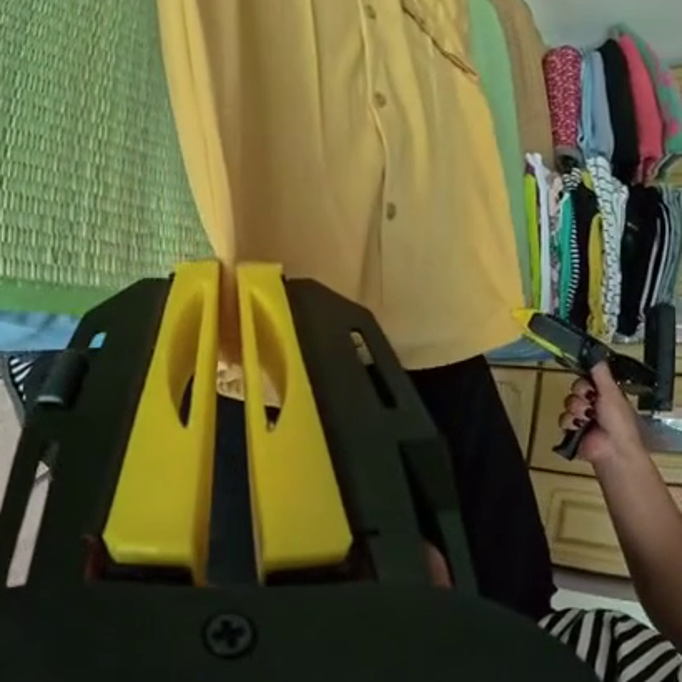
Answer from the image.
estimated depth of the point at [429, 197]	44.4 cm
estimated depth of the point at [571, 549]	143.3 cm
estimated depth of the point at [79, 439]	7.1 cm
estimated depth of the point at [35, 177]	15.5 cm
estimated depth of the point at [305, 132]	29.5 cm
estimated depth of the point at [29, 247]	15.5 cm
